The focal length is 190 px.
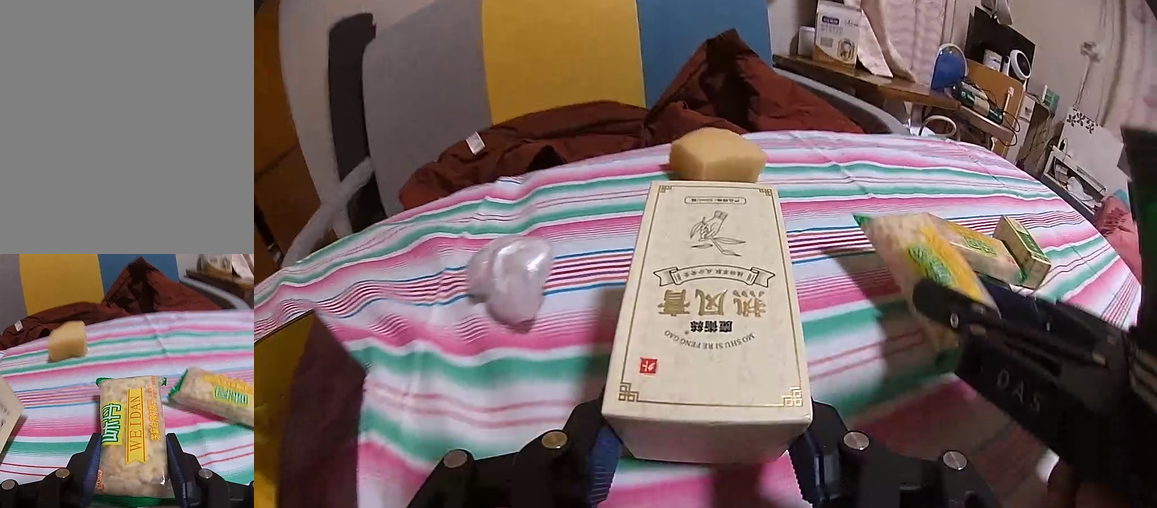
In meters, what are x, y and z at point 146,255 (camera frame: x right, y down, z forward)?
(0.085, -0.591, 0.727)

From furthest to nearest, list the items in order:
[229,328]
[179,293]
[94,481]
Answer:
[179,293]
[229,328]
[94,481]

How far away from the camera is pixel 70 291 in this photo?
0.752 metres

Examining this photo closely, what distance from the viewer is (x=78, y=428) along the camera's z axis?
0.528 feet

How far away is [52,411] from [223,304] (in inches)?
23.68

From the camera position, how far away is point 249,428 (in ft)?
0.447

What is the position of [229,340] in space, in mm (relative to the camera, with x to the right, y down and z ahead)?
(162, -66, 258)

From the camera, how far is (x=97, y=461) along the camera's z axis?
9.9 cm

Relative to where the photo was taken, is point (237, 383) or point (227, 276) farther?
point (227, 276)

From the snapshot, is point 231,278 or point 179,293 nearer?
point 179,293

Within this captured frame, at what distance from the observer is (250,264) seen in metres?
0.789

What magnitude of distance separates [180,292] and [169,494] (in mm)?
653

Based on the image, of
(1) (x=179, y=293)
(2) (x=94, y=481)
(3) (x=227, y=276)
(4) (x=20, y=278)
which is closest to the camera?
(2) (x=94, y=481)

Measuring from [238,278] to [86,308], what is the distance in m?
0.816

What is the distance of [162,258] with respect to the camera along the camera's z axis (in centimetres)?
74.3

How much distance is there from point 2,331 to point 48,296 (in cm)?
31.1

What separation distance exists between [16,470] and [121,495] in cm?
9.9

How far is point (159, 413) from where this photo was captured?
0.398 feet

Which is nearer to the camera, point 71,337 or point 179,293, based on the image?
point 71,337

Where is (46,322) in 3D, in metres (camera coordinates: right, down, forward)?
(-0.351, -0.255, 0.730)

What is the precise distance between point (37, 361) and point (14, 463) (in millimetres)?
178

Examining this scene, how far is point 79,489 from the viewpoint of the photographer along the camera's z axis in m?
0.068

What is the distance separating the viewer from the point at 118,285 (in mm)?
613
